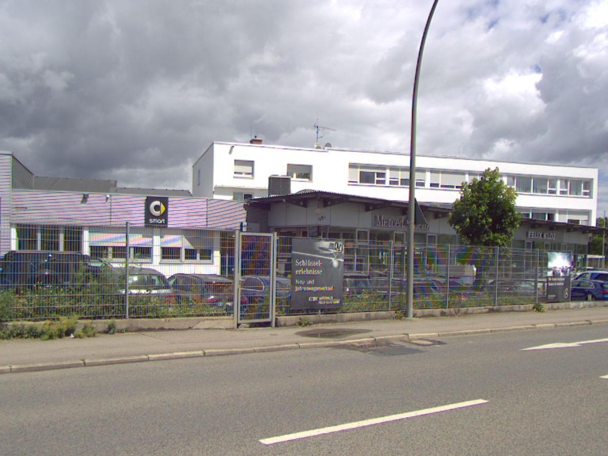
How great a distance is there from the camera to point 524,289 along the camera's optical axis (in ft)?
63.6

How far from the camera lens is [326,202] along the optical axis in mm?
29542

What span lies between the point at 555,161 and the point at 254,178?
3014 centimetres

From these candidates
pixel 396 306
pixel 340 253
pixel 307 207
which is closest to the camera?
pixel 340 253

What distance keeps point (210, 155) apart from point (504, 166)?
28.1 meters

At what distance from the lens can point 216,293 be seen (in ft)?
37.6

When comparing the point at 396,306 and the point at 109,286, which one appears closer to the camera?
the point at 109,286

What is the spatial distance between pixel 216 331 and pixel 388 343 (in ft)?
11.0

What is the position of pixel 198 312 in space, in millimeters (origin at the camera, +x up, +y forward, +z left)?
(-1771, 10912, 2307)

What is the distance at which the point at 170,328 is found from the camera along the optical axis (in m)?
10.3

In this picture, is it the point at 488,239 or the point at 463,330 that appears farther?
the point at 488,239

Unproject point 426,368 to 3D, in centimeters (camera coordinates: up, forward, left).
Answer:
(-197, 767, -175)

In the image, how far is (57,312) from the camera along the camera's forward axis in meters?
9.07

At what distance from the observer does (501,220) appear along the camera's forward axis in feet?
69.5

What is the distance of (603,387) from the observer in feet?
22.7

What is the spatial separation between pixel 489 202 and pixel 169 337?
15212 mm

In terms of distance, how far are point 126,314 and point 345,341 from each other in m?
4.41

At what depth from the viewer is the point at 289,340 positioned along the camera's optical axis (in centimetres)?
950

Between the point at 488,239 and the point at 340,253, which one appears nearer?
the point at 340,253

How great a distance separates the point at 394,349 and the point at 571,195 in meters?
51.2

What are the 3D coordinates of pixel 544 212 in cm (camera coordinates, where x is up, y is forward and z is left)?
(136, 5414, -2308)

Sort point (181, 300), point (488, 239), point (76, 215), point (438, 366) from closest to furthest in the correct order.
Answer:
point (438, 366) → point (181, 300) → point (488, 239) → point (76, 215)

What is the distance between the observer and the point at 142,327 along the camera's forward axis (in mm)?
10031
